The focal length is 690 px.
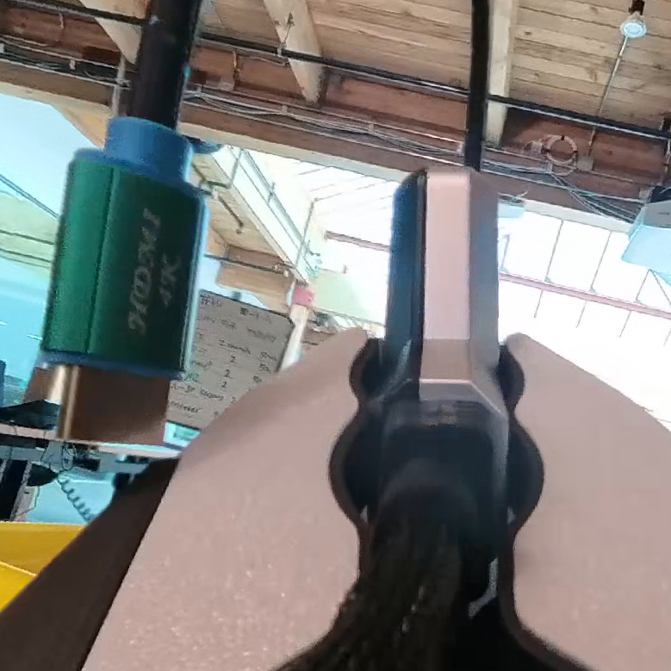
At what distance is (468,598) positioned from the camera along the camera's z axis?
0.08 meters

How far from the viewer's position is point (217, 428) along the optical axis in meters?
0.10

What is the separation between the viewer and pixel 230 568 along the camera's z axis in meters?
0.08

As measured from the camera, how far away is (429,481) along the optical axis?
84mm

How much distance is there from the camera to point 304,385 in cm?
11.0

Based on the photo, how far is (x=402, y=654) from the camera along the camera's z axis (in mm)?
66

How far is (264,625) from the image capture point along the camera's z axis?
0.07m

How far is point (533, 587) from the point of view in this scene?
0.232ft
